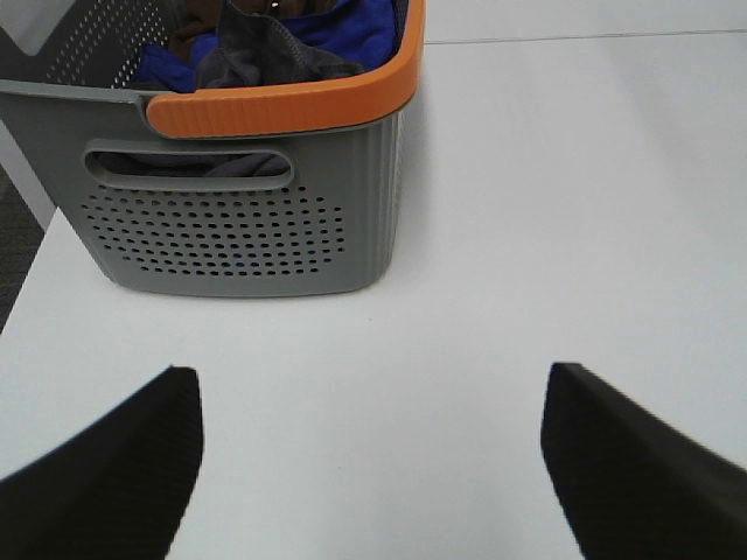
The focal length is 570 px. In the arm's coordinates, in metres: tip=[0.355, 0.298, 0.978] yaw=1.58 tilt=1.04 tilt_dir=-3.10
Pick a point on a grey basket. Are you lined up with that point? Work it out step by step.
Grey basket: pixel (245, 240)
Spot straight below the gripper: below the picture
Gap right in the picture ≈ -0.086 m
Gap up in the picture ≈ 0.196 m
Picture right, in the arm's axes = (cos(yaw), sin(yaw)) = (cos(1.58), sin(1.58)) = (-0.009, 1.000)
Picture up, in the arm's axes = (-sin(yaw), cos(yaw)) = (-1.000, -0.009)
Move = gap right × picture right + gap up × picture up = -0.086 × (-0.009, 1.000) + 0.196 × (-1.000, -0.009) = (-0.195, -0.088) m
Target = tip + move = (0.355, 0.298) + (-0.195, -0.088) = (0.160, 0.210) m
Length of the move = √((-0.195)² + (-0.088)²) = 0.214 m
Lined up (within 0.02 m)? 0.214 ≥ 0.02, so no
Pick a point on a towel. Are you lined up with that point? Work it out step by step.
Towel: pixel (252, 57)
Spot straight below the gripper: below the picture
Gap right in the picture ≈ -0.100 m
Gap up in the picture ≈ 0.369 m
Picture right, in the arm's axes = (cos(yaw), sin(yaw)) = (cos(1.58), sin(1.58)) = (-0.009, 1.000)
Picture up, in the arm's axes = (-sin(yaw), cos(yaw)) = (-1.000, -0.009)
Move = gap right × picture right + gap up × picture up = -0.100 × (-0.009, 1.000) + 0.369 × (-1.000, -0.009) = (-0.368, -0.103) m
Target = tip + move = (0.355, 0.298) + (-0.368, -0.103) = (-0.013, 0.195) m
Length of the move = √((-0.368)² + (-0.103)²) = 0.382 m
Lined up (within 0.02 m)? 0.382 ≥ 0.02, so no
